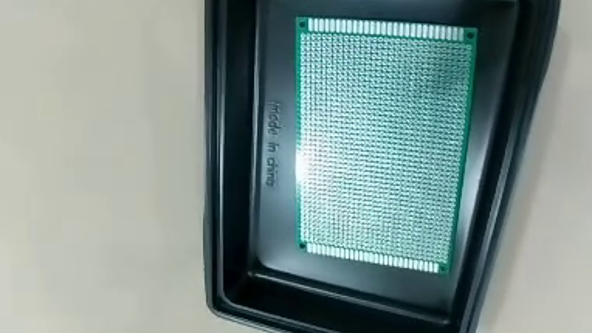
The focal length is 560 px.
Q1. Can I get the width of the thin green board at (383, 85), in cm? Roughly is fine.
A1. 8 cm

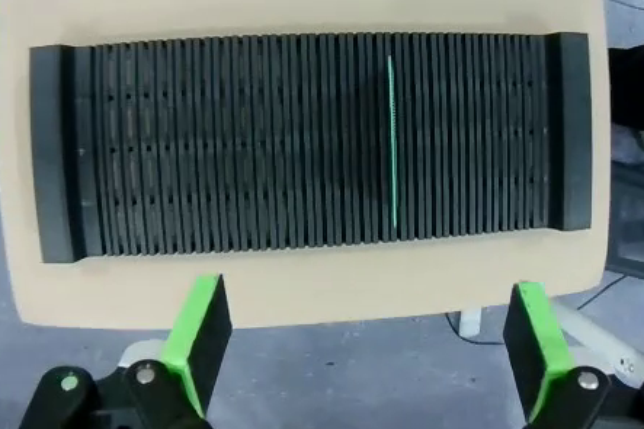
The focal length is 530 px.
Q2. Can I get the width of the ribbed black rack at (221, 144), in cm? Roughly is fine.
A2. 17 cm

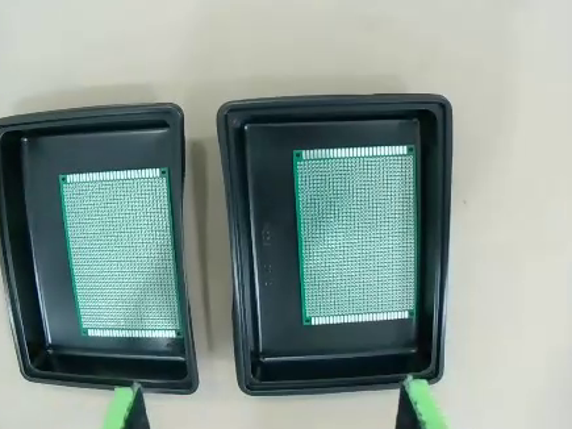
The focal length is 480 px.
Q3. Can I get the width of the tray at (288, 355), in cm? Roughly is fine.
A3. 13 cm

